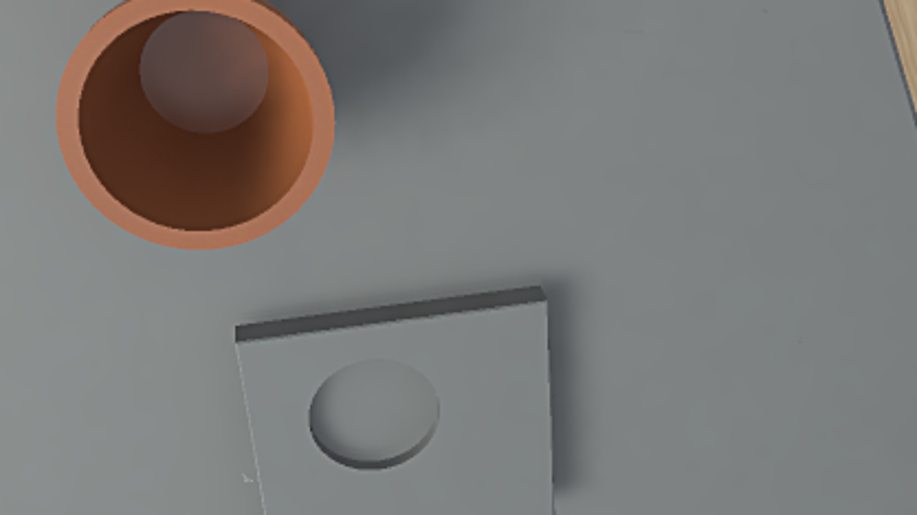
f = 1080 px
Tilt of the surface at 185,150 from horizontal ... 70°
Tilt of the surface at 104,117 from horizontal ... 78°
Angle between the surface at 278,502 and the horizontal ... 0°
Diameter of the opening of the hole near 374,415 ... 3.5 cm
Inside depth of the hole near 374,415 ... 0.4 cm
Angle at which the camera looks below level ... 62°
